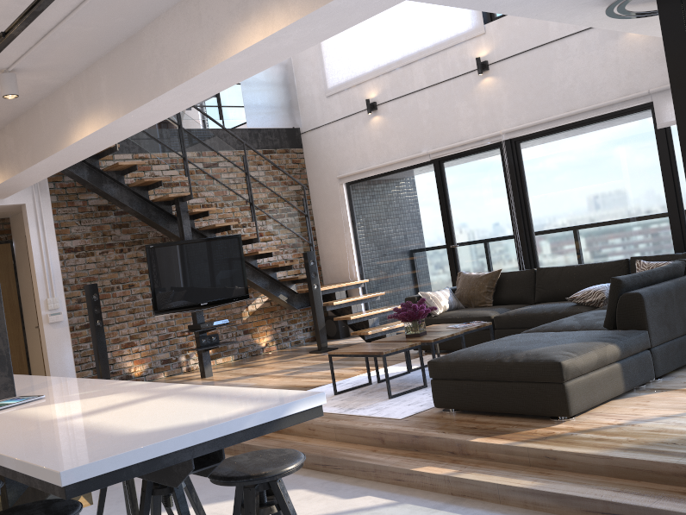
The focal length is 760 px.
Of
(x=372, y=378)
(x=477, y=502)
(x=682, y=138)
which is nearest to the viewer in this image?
(x=682, y=138)

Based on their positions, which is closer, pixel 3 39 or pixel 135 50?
pixel 3 39

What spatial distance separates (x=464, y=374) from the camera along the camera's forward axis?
477 cm

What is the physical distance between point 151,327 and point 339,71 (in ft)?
13.3

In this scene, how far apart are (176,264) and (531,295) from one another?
3.65m

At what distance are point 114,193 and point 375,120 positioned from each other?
335cm

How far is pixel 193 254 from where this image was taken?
8.21 m

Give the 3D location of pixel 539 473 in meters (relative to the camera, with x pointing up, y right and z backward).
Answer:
(-1.06, 0.96, -3.82)

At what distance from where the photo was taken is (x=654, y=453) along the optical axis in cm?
355

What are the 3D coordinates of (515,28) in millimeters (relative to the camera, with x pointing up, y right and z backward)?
(2354, 1777, -7922)

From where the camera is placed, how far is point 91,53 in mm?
4936

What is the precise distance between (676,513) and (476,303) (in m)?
4.73

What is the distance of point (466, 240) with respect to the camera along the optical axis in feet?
28.9

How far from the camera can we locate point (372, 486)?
4303mm

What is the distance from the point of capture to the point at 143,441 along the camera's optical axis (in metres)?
1.96

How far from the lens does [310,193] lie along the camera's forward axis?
10.6m

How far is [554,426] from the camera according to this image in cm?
425

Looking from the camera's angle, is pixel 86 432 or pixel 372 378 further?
pixel 372 378

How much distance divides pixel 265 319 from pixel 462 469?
610 centimetres

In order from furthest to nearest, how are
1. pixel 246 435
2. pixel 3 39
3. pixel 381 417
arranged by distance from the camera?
pixel 381 417
pixel 3 39
pixel 246 435

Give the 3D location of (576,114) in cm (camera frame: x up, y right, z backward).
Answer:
(139, 227, -753)

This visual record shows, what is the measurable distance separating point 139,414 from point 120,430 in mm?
228

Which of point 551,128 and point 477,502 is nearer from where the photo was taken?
point 477,502
